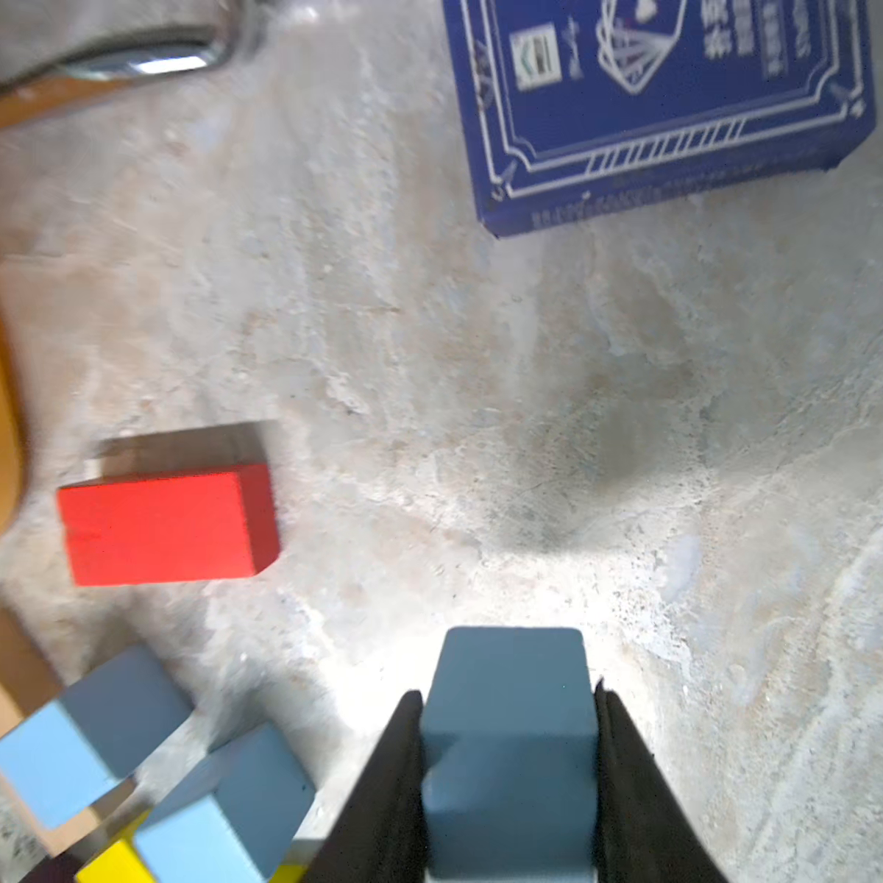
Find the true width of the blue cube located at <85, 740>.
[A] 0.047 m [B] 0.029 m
B

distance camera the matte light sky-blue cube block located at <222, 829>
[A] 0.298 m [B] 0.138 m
B

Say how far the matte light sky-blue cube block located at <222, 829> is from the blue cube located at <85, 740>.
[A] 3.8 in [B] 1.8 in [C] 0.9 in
B

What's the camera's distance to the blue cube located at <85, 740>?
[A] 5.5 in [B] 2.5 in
A

